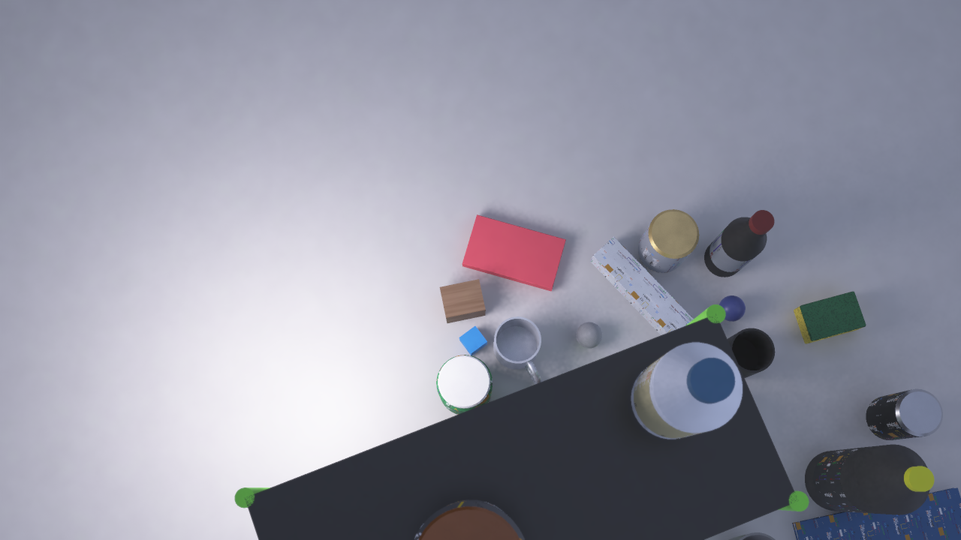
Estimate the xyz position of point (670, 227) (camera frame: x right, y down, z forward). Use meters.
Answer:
(0.276, -0.062, 1.501)

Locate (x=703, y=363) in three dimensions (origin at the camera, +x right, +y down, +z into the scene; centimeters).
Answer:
(15.0, 6.3, 69.2)

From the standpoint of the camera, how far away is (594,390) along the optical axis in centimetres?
84.8

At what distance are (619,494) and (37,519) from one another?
1049 mm

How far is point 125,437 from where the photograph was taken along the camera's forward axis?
1548 mm

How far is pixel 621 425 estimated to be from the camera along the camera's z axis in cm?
84.2

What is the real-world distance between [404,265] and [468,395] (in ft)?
0.859

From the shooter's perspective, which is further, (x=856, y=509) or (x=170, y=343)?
(x=170, y=343)

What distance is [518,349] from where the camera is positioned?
5.154ft

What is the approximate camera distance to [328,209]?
162.1 cm

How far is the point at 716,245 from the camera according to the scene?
1.520 m

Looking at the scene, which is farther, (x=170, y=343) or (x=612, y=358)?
(x=170, y=343)

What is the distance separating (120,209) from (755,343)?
1.004 metres

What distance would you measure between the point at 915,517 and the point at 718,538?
289 mm

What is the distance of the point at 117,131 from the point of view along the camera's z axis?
5.406 feet

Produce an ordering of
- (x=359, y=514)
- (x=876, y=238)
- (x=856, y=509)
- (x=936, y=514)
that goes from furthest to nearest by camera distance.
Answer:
(x=876, y=238)
(x=936, y=514)
(x=856, y=509)
(x=359, y=514)

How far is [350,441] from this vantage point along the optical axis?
1546 mm
